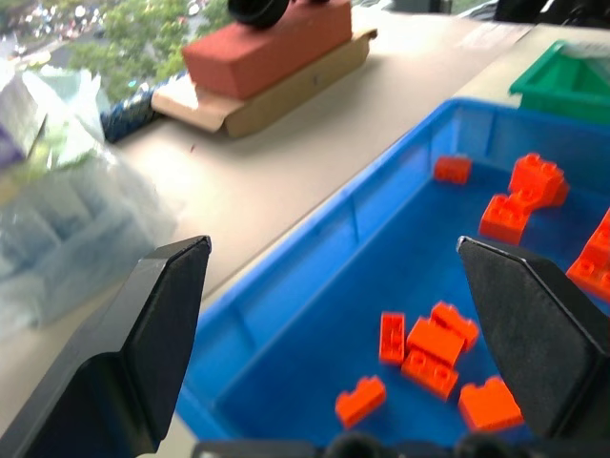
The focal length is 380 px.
Prompt: Sorting objects by depth in ascending order, with depth measured from the camera, which comes last, the orange brick near <429, 338> or the red-orange brick near <238, 61>? Answer in JSON.
Response: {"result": "the red-orange brick"}

Prompt: Going from the bottom of the image toward the top, which do you get to later: the orange brick near <429, 338> or the red-orange brick near <238, 61>? Answer in JSON.
Response: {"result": "the red-orange brick"}

Prompt: Panning which way, left or right, would be sensible if you want the orange brick near <429, 338> centred in the shot? Answer in JSON.
Response: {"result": "right"}

Prompt: Which way should I push the orange brick near <429, 338> to get it farther from the red-orange brick near <238, 61>: right or left, from the camera's view? Answer in JSON.
Response: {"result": "right"}

Prompt: Cutting a taut straight cable from the camera to each object, which object, the orange brick near <429, 338> or the red-orange brick near <238, 61>, gets the shorter cable? Answer in JSON.
Response: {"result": "the orange brick"}

